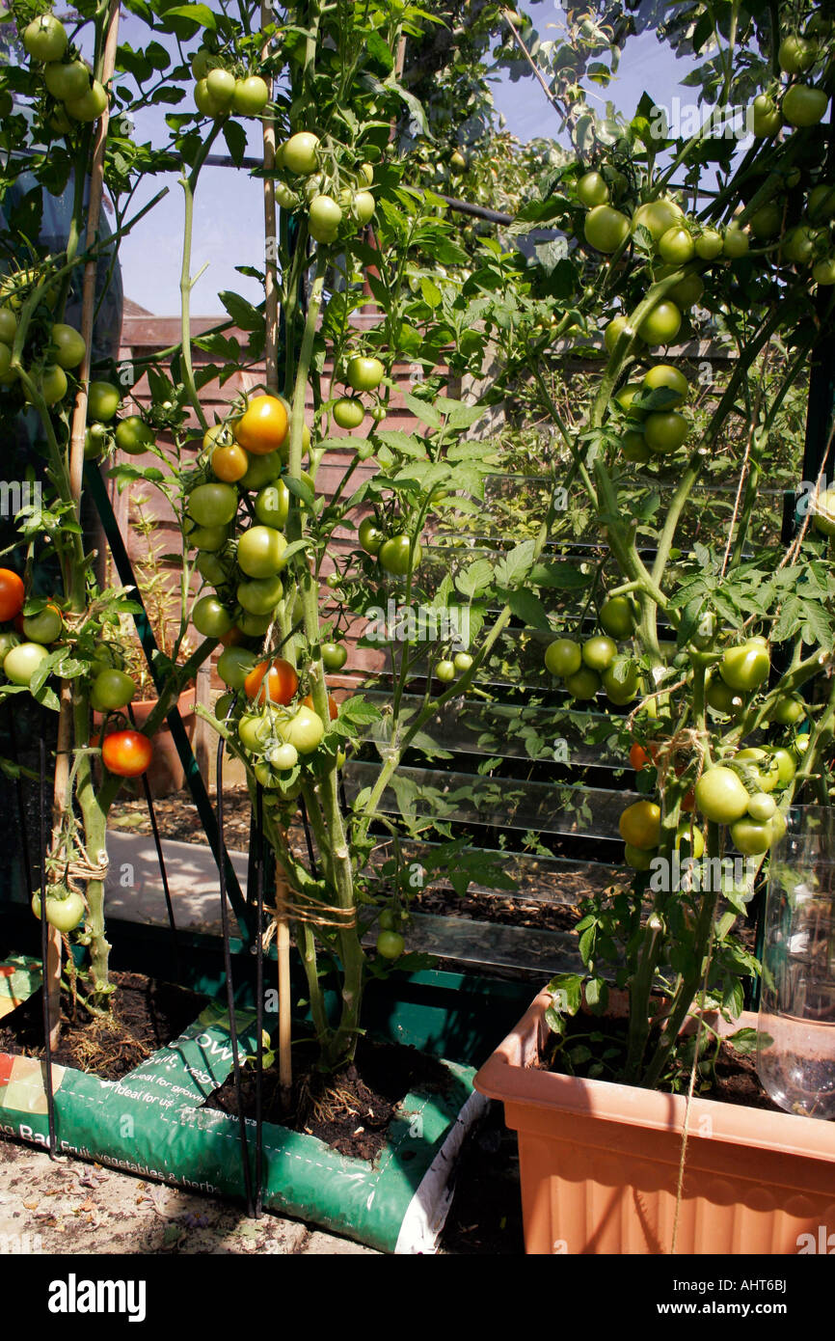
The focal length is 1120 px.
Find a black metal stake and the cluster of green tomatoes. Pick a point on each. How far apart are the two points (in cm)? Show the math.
Black metal stake: pixel (229, 970), depth: about 128.0 cm
Cluster of green tomatoes: pixel (64, 74), depth: about 118.6 cm
Difference across the image: about 98.2 cm
Depth difference = 128.0 - 118.6 = 9.4 cm
Distance = sqrt(difference across the image^2 + depth difference^2) = sqrt(98.2^2 + 9.4^2) = 98.6 cm
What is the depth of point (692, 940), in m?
1.11
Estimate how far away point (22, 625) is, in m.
1.31
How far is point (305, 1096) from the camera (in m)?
1.30
